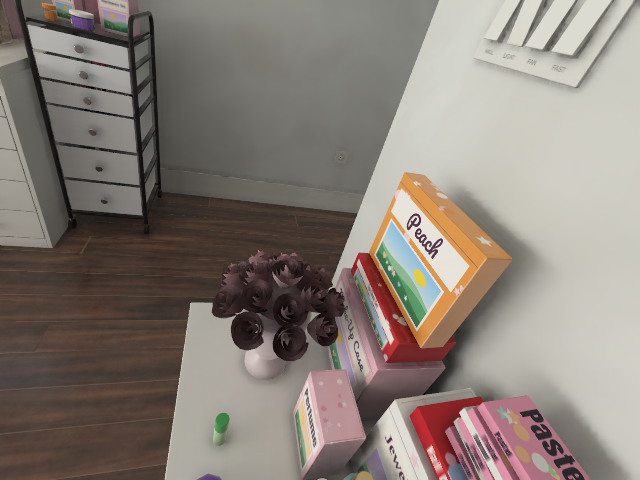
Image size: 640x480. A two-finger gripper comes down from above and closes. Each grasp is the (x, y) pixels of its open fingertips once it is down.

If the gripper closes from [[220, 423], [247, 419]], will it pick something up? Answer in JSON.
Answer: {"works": false, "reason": "finger_hits_object"}

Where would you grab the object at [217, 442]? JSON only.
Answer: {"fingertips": [[207, 428], [234, 431]]}

